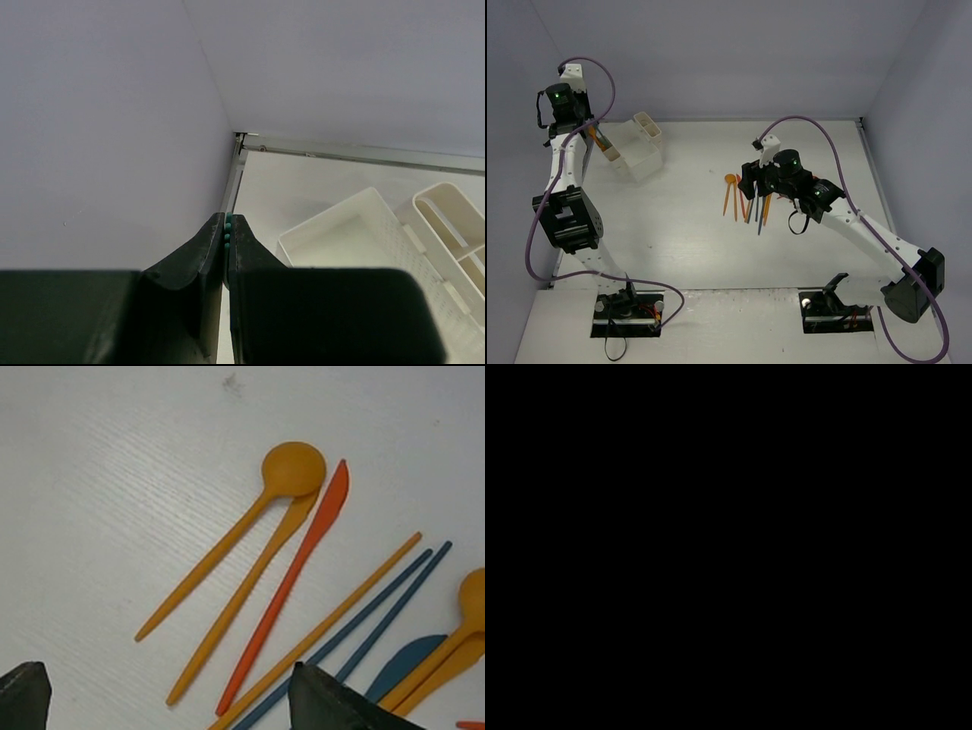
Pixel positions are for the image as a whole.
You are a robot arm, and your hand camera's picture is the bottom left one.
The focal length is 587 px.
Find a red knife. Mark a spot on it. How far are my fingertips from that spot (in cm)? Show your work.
Where the fingertips would meet: pixel (165, 675), depth ≈ 14.9 cm
Red knife: pixel (289, 582), depth ≈ 37.6 cm
Ahead = object depth - fingertip depth = 37.6 - 14.9 = 22.7 cm
Right of the fingertips ≈ 8.0 cm
Down from the fingertips ≈ -2.8 cm
Straight-line distance = √(ahead² + right² + down²) = √(22.7² + 8.0² + (-2.8)²) = 24.2 cm
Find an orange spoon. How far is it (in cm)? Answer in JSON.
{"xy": [294, 470], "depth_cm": 38.8}
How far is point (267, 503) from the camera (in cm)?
38.7
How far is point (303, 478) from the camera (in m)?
0.386
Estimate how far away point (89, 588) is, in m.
0.401
